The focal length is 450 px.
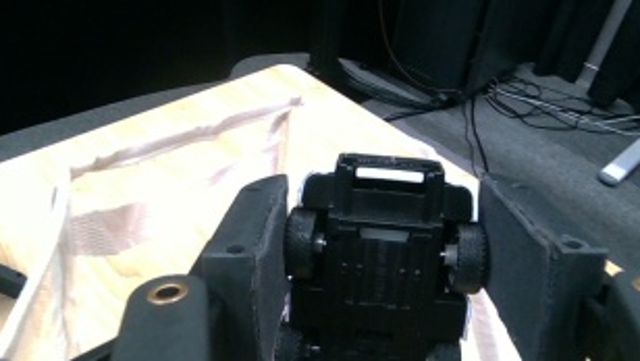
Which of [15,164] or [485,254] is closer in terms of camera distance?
[485,254]

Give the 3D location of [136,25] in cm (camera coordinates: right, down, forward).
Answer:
(-53.7, -45.4, 134.7)

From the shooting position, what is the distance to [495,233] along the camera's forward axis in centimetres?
8.8

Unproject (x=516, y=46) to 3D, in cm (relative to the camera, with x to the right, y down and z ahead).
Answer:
(76.5, -52.2, 170.6)

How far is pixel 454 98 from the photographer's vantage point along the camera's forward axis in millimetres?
1644

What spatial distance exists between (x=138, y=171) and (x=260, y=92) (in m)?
0.20

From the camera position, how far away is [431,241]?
3.56 inches

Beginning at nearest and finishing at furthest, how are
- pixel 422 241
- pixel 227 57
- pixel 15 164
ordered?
pixel 422 241 < pixel 15 164 < pixel 227 57

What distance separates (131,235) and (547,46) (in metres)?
2.00

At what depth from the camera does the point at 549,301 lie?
2.68 inches

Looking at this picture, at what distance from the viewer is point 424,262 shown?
0.297ft

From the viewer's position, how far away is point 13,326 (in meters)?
0.15

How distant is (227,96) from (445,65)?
1144mm

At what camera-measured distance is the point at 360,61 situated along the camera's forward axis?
1685 mm

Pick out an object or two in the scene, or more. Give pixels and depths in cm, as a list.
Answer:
- black toy car [379,287]: 9.2 cm

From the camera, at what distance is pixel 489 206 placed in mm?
91

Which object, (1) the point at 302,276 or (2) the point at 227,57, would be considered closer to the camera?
(1) the point at 302,276

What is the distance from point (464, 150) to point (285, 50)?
2.453 ft
